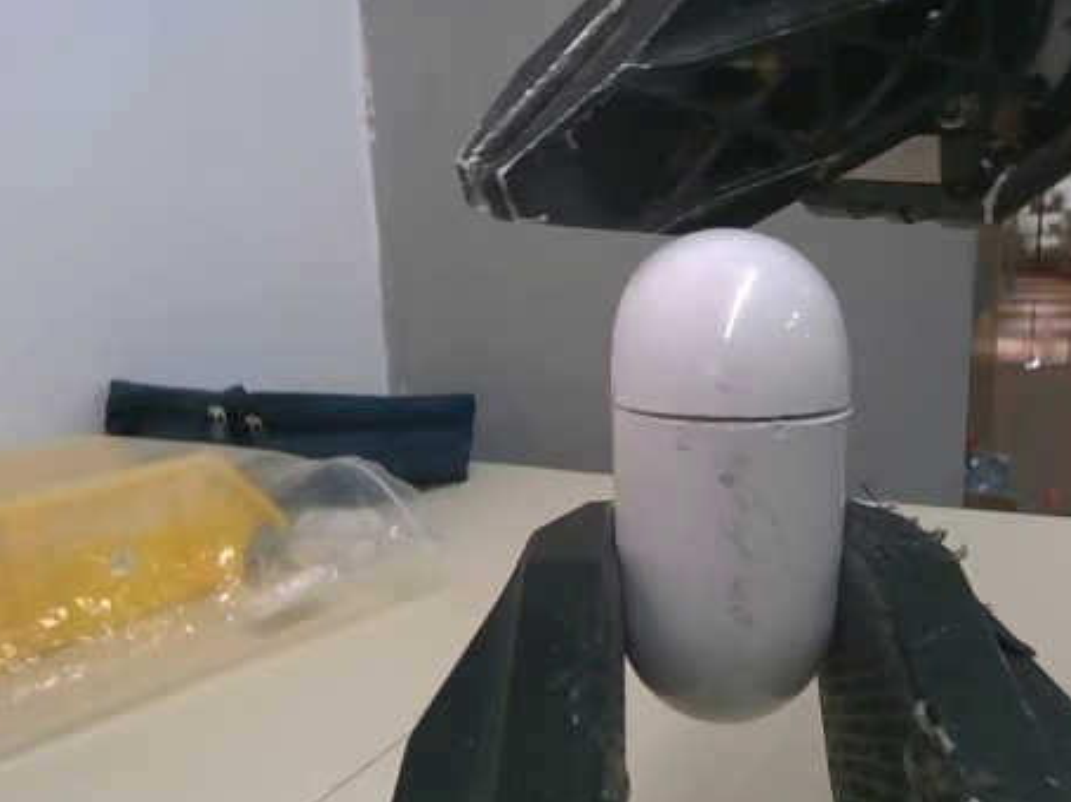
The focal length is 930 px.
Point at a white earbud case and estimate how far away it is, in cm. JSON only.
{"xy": [732, 477], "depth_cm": 7.5}
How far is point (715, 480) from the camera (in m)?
0.076
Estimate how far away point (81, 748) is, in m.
0.344
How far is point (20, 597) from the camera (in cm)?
41.0
